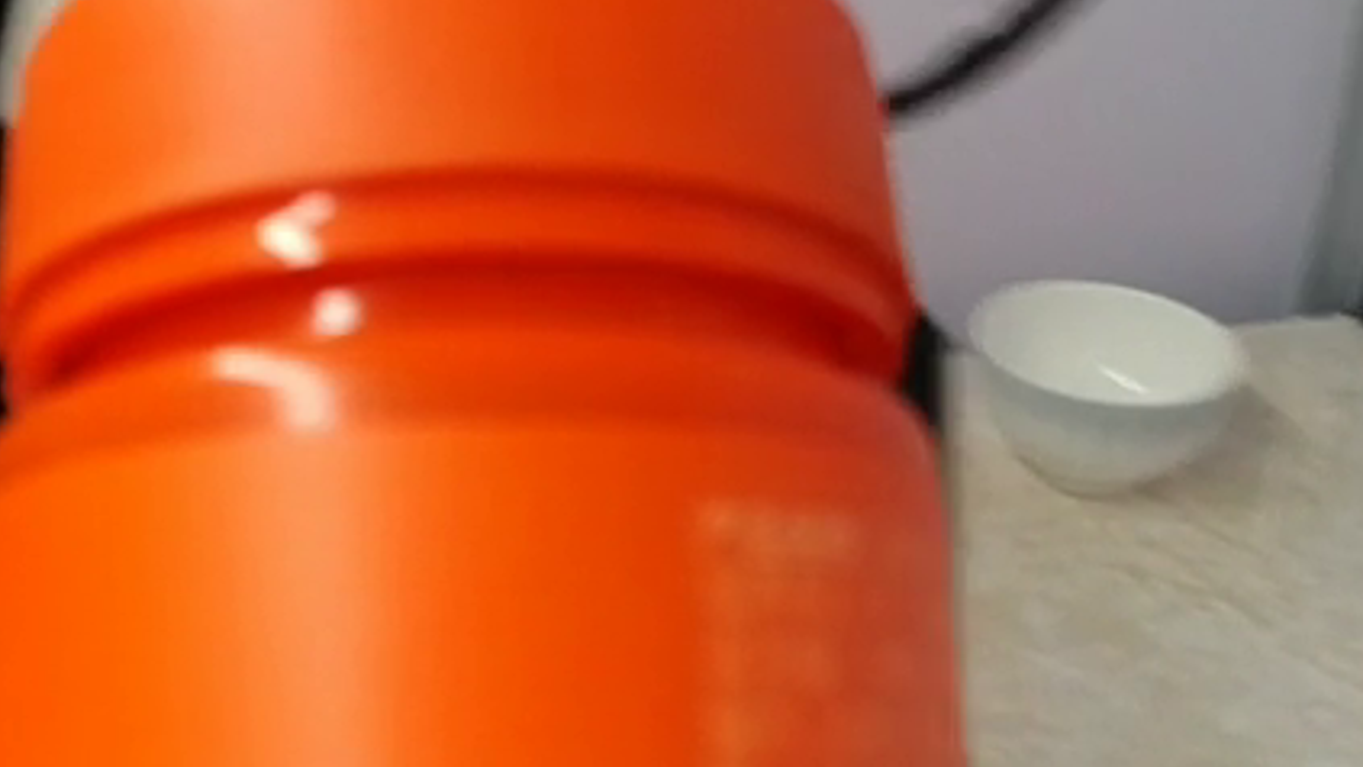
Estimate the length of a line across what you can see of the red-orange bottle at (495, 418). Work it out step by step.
Actual size: about 4.2 cm
Endpoints: (11, 418), (913, 418)
Size in pixels = 913 - 11 = 902 px
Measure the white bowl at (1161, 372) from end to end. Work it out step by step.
Actual size: about 11.0 cm
Endpoints: (984, 388), (1242, 388)
Size in pixels = 1242 - 984 = 258 px
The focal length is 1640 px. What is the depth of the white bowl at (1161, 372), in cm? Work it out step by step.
Distance from the camera = focal length * actual size / size in pixels = 1640 * 11.0 / 258 = 69.9 cm
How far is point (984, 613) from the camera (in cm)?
62.0
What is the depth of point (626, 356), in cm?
6.5
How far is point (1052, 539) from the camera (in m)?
0.665
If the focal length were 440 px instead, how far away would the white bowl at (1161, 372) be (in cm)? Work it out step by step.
Distance from the camera = focal length * actual size / size in pixels = 440 * 11.0 / 258 = 18.8 cm
